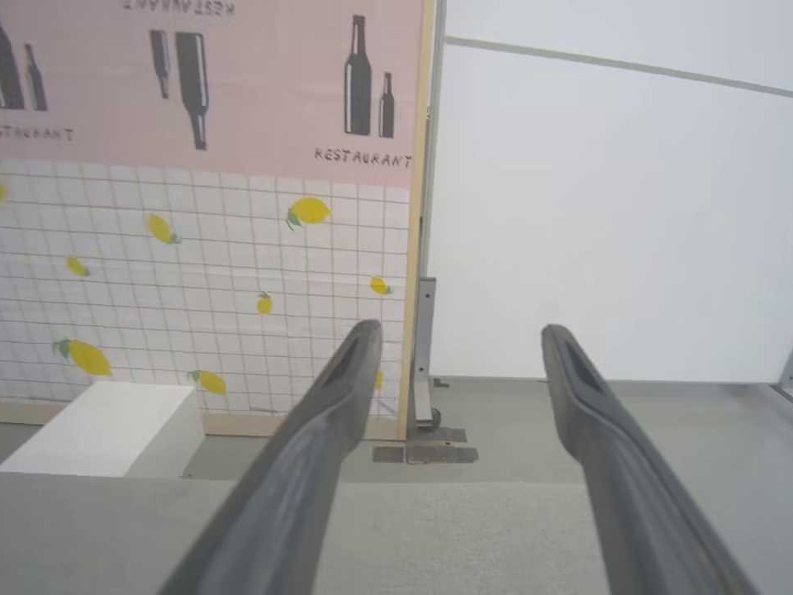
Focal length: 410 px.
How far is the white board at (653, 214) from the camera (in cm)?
104.3
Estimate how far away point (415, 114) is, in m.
0.715
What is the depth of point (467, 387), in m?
1.182
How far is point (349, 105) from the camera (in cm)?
70.1
